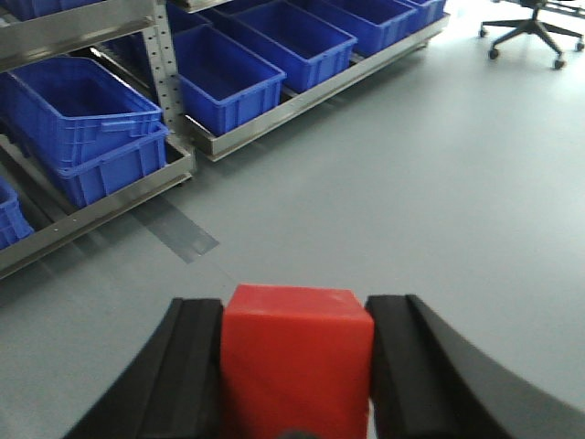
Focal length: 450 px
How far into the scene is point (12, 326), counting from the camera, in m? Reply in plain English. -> The distance from the camera to point (12, 326) is 1.32 meters.
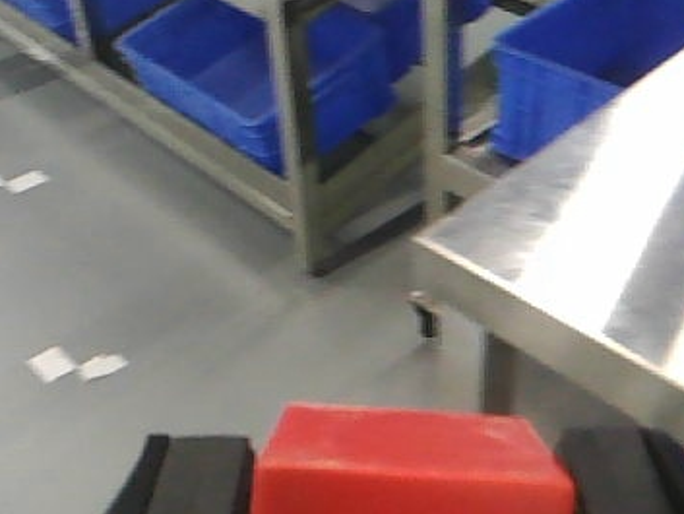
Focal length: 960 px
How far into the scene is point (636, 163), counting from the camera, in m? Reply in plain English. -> The distance from the camera to point (636, 163) is 0.59 meters.
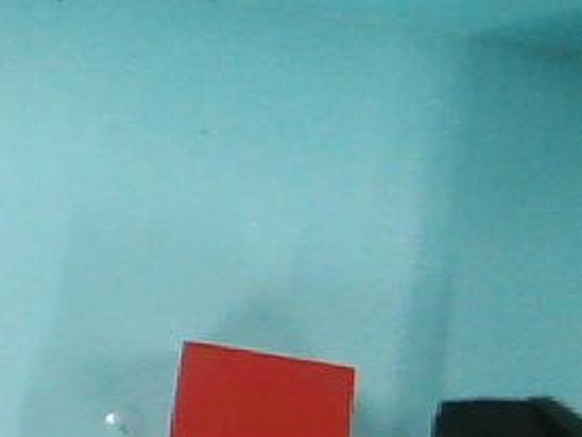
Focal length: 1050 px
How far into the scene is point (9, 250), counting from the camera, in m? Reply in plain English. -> The distance from the camera to point (9, 250) is 0.25 meters.
